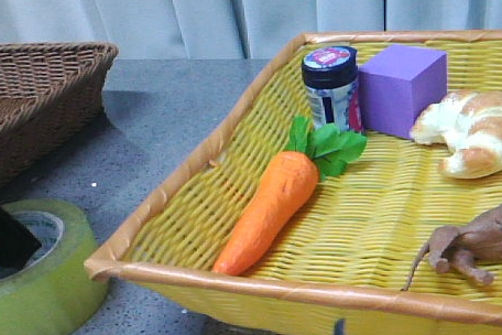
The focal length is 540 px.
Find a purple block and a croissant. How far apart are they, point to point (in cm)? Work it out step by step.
Purple block: pixel (404, 78), depth ≈ 45.8 cm
Croissant: pixel (480, 125), depth ≈ 42.8 cm
Gap across the image ≈ 7.1 cm
Depth gap = 45.8 − 42.8 = 3.0 cm
Straight-line distance = √(gap across the image² + depth gap²) = √(7.1² + 3.0²) = 7.7 cm
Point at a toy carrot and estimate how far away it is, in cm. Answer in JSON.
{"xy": [316, 154], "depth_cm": 44.9}
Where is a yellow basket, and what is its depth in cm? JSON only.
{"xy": [338, 262], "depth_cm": 36.6}
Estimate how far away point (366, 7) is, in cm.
67.7
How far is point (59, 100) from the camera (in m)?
0.527
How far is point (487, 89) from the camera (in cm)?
54.4
